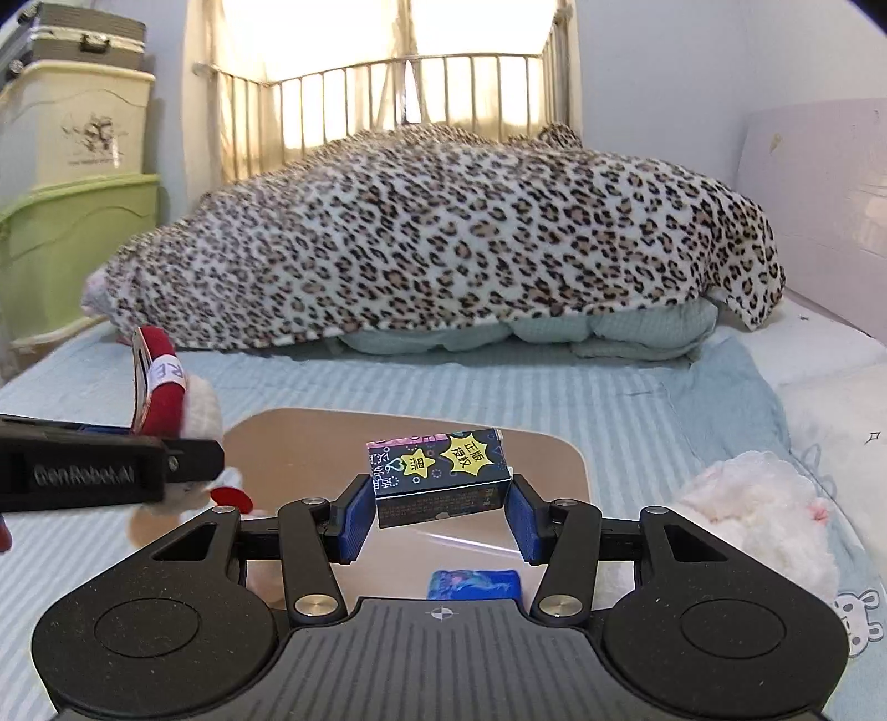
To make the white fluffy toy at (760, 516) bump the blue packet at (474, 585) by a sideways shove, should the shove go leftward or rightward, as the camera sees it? leftward
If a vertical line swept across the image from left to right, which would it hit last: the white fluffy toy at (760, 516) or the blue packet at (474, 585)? the white fluffy toy
